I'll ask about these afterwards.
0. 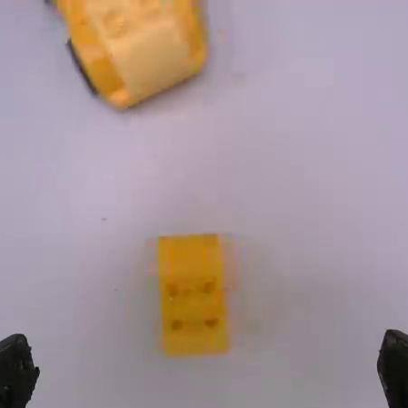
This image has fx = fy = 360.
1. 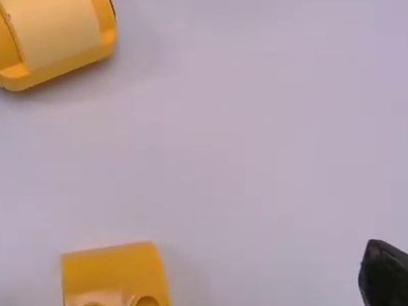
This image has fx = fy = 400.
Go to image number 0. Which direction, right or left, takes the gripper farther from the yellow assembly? right
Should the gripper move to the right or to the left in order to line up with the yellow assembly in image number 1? left
